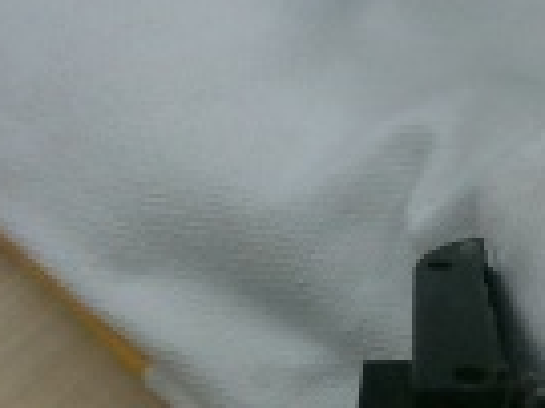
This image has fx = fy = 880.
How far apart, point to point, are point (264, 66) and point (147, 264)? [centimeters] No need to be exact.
5 centimetres
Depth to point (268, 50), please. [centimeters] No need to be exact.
19 centimetres
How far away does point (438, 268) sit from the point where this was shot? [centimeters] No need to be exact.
11 centimetres
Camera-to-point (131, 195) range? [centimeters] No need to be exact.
18 centimetres
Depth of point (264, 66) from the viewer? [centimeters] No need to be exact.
19 centimetres
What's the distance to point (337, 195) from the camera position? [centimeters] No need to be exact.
16 centimetres
